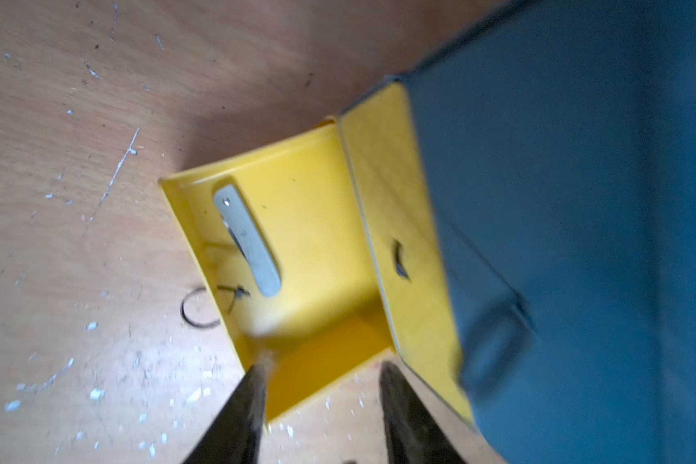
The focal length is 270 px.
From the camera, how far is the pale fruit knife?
246 mm
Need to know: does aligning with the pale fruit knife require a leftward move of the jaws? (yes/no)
Yes
